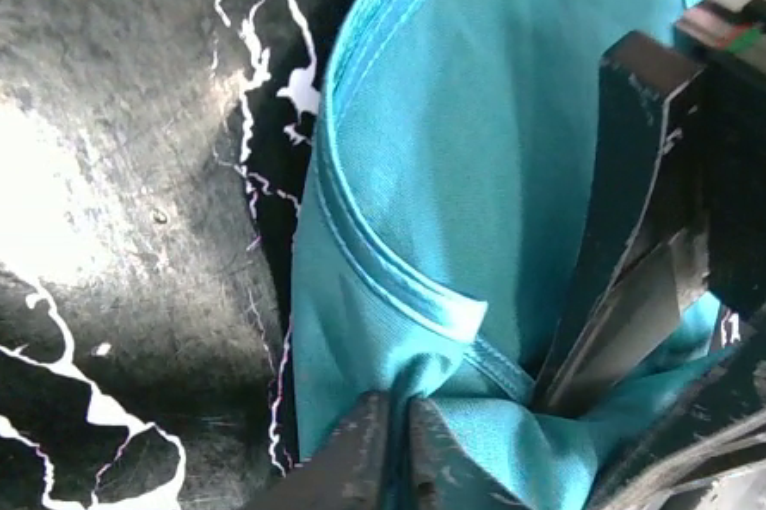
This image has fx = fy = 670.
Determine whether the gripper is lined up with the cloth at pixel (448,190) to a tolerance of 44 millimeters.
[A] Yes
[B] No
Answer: A
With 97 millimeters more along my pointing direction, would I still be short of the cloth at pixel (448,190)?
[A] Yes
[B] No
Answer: B
